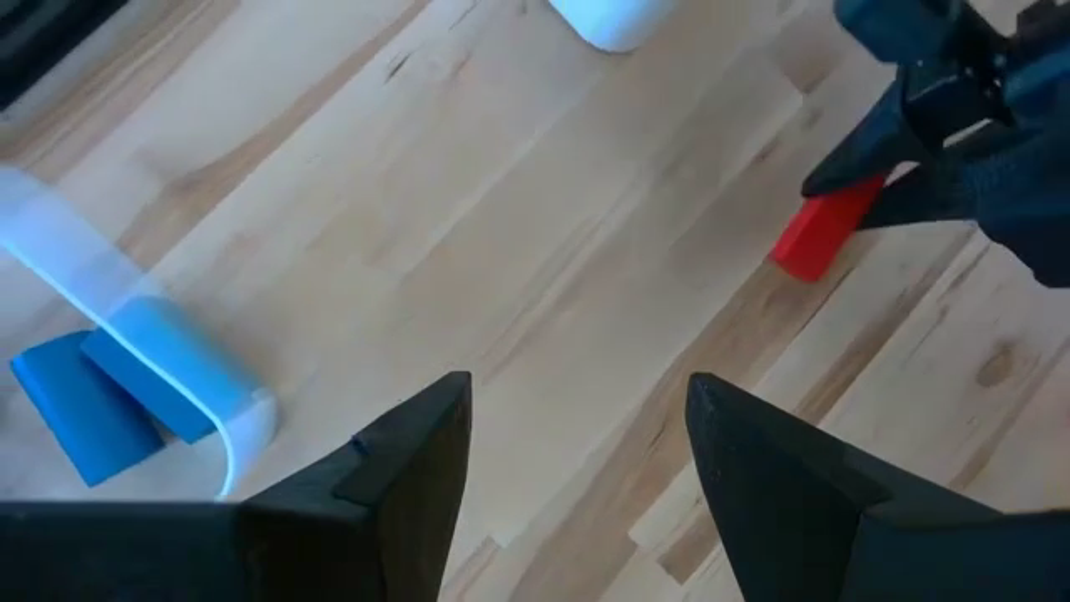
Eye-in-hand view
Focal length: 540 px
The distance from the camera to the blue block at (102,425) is 0.226 m.
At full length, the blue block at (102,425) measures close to 0.061 m.
